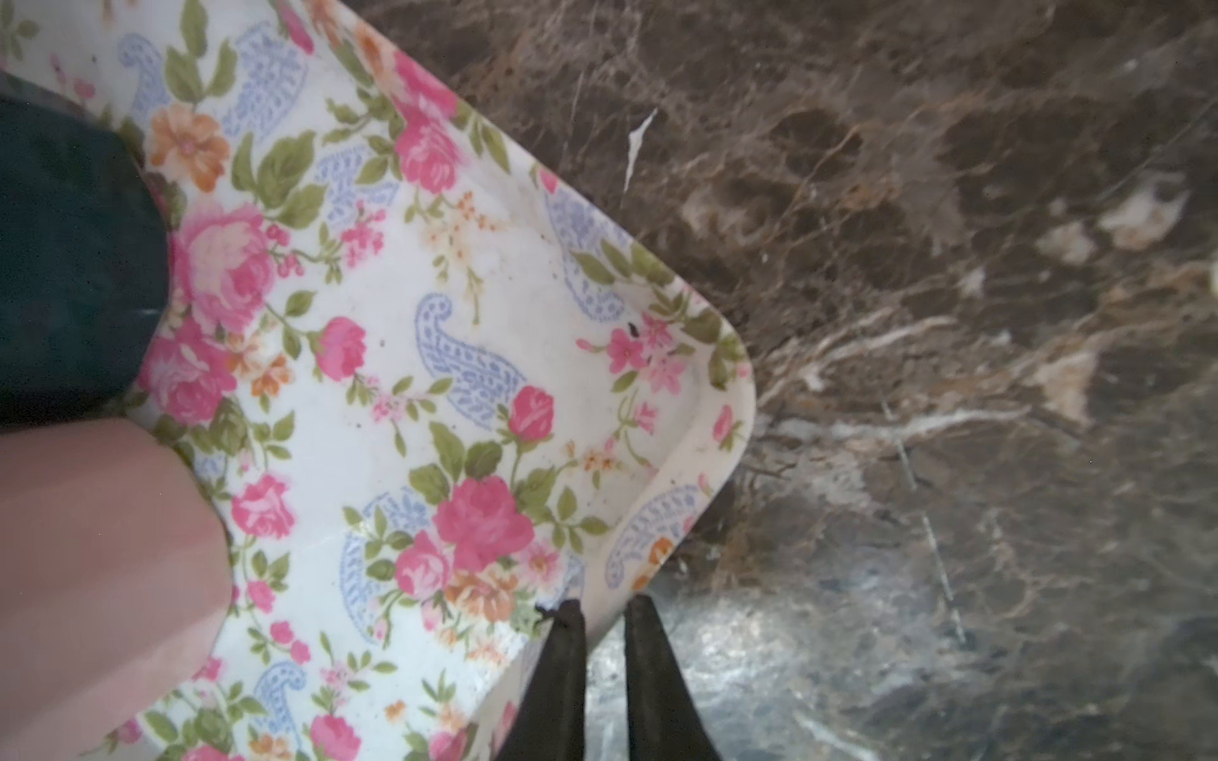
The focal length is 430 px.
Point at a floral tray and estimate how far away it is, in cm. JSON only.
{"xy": [446, 392], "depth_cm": 11.0}
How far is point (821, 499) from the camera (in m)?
0.104
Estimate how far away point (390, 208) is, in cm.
10.9
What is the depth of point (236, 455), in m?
0.122
